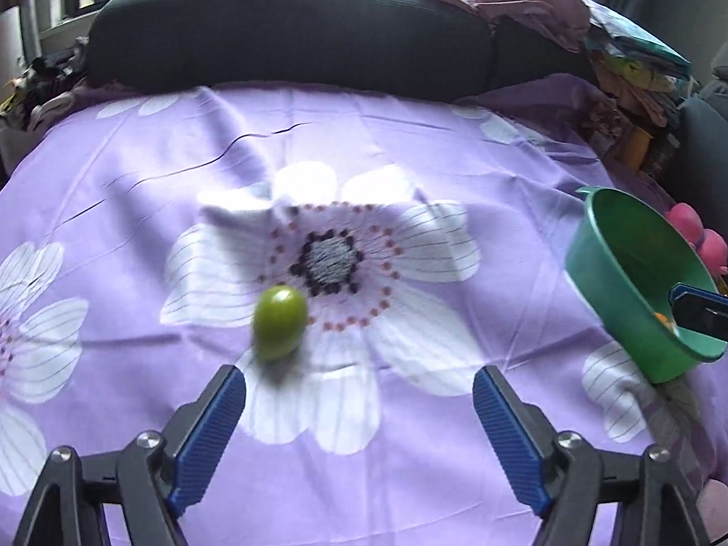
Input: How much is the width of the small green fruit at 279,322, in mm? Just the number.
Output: 33
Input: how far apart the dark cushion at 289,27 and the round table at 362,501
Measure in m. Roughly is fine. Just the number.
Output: 0.60
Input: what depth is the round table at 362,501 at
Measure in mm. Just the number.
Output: 146
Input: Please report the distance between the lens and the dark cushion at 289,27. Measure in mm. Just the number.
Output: 426
